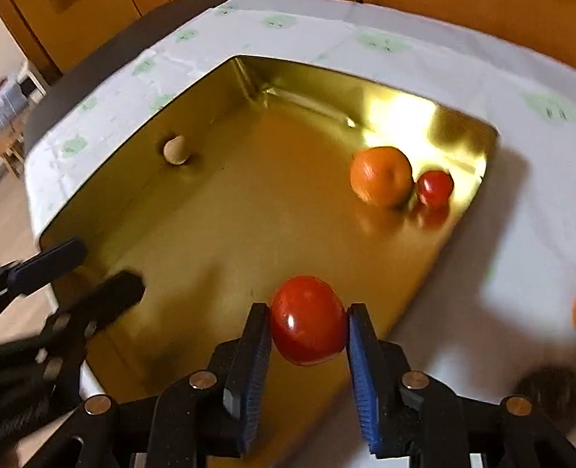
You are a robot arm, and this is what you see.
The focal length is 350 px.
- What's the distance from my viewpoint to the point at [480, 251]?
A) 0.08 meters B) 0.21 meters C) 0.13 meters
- B
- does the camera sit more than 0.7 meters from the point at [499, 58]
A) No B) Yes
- A
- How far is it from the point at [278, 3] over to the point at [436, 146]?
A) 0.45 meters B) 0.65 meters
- A
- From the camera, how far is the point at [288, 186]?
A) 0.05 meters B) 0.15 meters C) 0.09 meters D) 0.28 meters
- D
